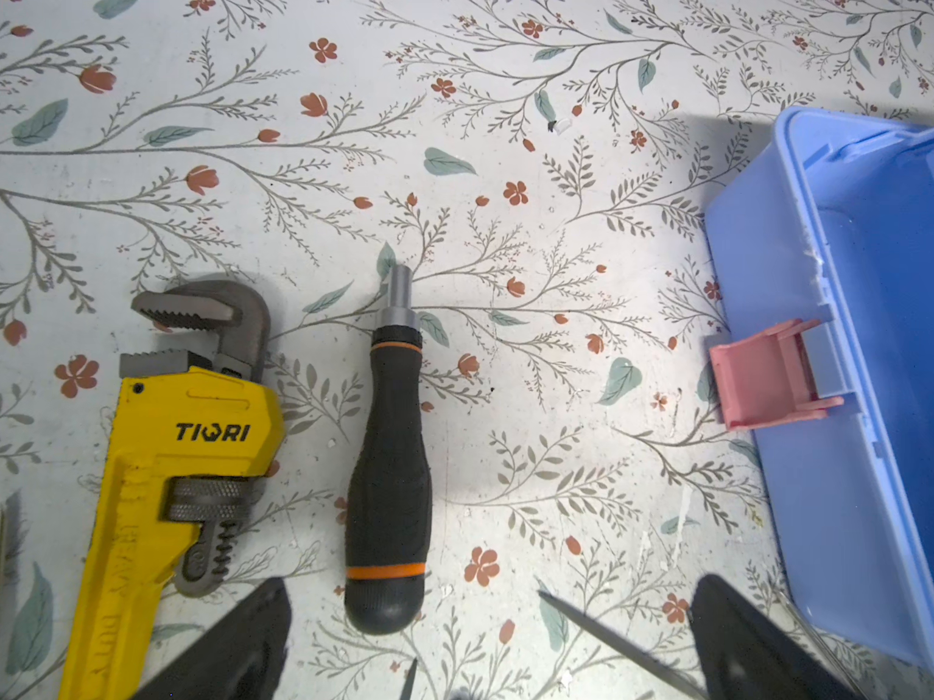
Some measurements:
Suppose the picture is mirrored left-to-right. Is the pink latch at (764, 376) then to the right or left of the black-handled driver at (390, 490)?
A: right
B: left
B
Cropping steadily from the right border, which object starts losing pixels first: the pink latch at (764, 376) or the black-handled driver at (390, 490)?
A: the pink latch
B: the black-handled driver
A
